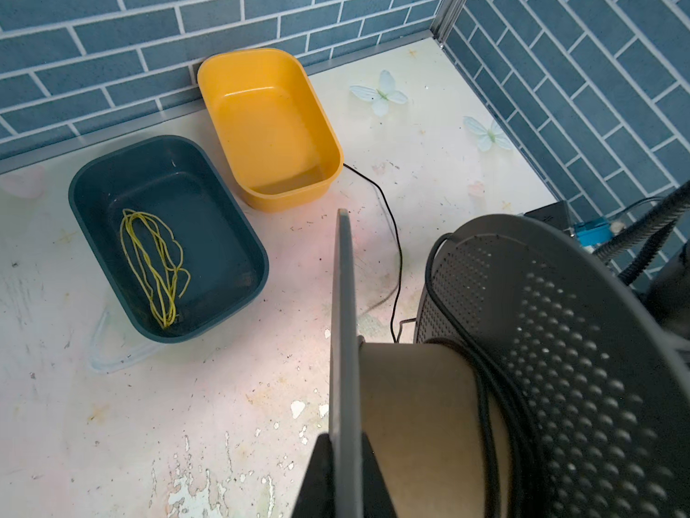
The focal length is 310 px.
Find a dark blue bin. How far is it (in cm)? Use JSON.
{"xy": [159, 178], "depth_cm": 45.2}
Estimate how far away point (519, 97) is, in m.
0.670
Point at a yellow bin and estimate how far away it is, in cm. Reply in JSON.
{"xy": [282, 151], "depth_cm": 51.9}
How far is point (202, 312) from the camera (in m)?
0.417
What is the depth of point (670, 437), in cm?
5.9
